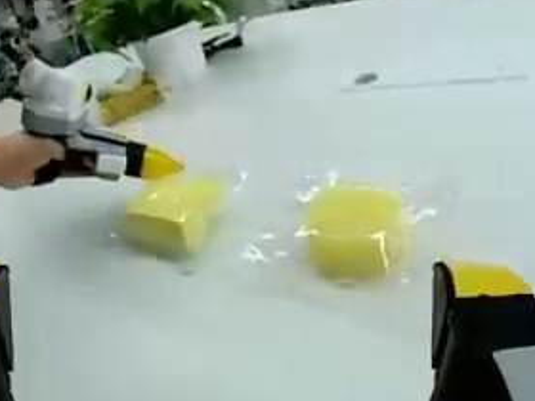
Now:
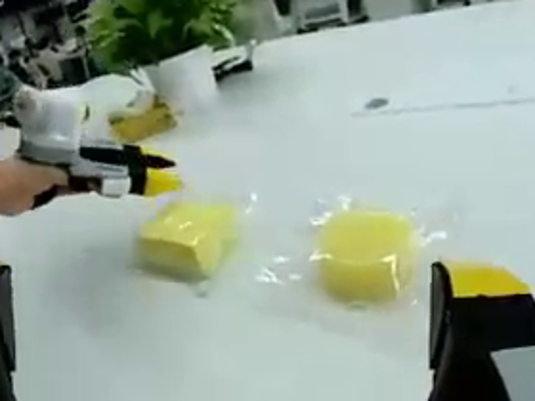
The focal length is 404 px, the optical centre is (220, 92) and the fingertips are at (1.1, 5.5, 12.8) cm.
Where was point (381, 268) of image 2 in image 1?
[369, 244]
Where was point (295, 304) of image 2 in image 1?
[281, 281]
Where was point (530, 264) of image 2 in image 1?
[522, 244]
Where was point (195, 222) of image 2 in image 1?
[183, 198]
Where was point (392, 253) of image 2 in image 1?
[381, 229]
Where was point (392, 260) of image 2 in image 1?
[381, 237]
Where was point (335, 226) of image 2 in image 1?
[322, 201]
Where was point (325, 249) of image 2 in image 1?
[312, 224]
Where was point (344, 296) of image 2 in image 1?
[332, 274]
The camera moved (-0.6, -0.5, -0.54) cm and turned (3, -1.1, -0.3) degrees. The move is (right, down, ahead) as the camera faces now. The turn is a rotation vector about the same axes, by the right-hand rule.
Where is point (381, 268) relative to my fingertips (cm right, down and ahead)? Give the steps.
Match in image 1: (369, 244)
Lens distortion: too large to triangulate
Estimated depth: about 25.1 cm
Right of the camera: about 11.4 cm
Down from the camera: about 12.5 cm
Offset = (right, down, depth) - fingertips = (11.4, 12.5, 25.1) - (1.1, 5.5, 12.8) = (10.3, 7.0, 12.3) cm
Between the fingers? no
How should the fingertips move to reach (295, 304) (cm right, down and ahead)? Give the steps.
Match in image 1: (281, 281)
Lens distortion: too large to triangulate
Estimated depth: about 28.6 cm
Right of the camera: about 5.9 cm
Down from the camera: about 16.9 cm
Offset = (right, down, depth) - fingertips = (5.9, 16.9, 28.6) - (1.1, 5.5, 12.8) = (4.8, 11.4, 15.8) cm
Between the fingers? no
